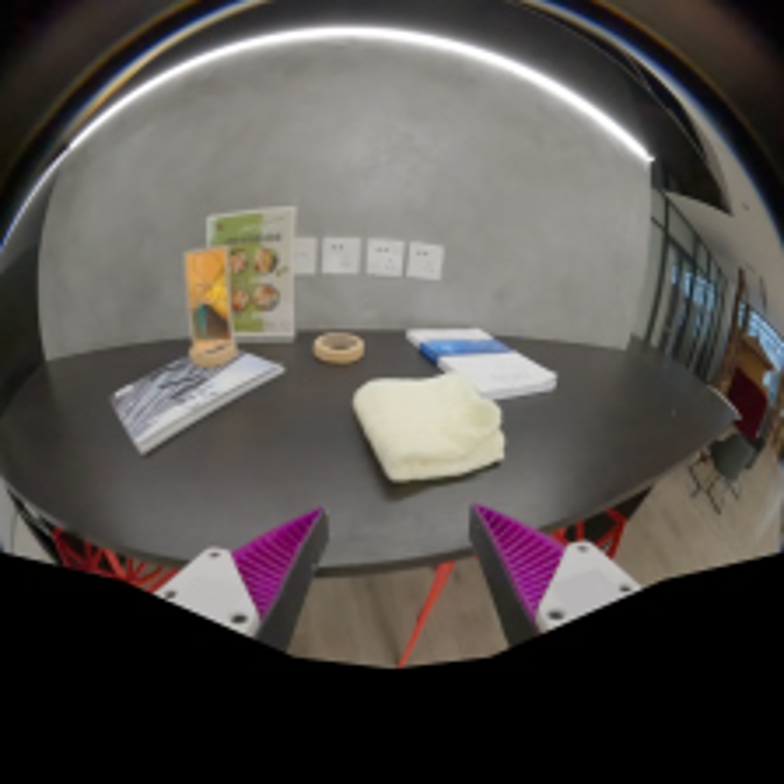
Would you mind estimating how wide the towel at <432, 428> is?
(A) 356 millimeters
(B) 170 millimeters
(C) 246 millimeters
(B)

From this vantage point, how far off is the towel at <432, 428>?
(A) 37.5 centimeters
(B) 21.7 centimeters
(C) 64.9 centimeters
(A)

